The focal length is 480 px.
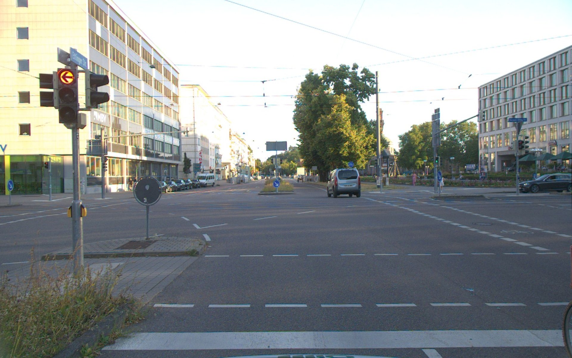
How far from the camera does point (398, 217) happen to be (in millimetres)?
17666

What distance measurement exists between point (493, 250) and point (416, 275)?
351cm

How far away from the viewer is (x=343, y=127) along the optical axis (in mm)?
57803

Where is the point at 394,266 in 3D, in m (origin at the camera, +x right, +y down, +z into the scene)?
(1.87, 1.54, 8.64)

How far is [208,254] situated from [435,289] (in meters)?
4.92

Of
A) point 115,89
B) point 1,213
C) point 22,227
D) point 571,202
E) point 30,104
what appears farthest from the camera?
point 115,89

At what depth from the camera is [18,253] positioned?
10.9m

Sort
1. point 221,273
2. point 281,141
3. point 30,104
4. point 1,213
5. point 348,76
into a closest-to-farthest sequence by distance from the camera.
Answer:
point 221,273, point 1,213, point 281,141, point 30,104, point 348,76

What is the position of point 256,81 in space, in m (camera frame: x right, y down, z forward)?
(-1.50, -3.96, 21.26)

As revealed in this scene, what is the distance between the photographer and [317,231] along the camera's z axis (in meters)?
13.8

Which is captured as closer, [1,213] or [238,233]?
[238,233]

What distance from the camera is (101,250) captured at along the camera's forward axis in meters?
10.2

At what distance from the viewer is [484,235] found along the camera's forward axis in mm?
12880

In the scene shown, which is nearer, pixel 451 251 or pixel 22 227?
pixel 451 251

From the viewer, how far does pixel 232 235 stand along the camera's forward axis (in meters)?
13.0

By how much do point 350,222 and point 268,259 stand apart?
7199 mm

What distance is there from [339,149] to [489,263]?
49.1 metres

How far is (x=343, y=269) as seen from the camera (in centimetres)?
828

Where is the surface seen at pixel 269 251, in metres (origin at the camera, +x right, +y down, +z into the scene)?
(-0.45, 1.53, 10.35)

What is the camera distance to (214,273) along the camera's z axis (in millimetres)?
7960

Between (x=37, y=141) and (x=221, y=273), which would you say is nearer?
(x=221, y=273)

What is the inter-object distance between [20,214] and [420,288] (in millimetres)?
22013

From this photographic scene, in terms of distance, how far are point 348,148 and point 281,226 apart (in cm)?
4659
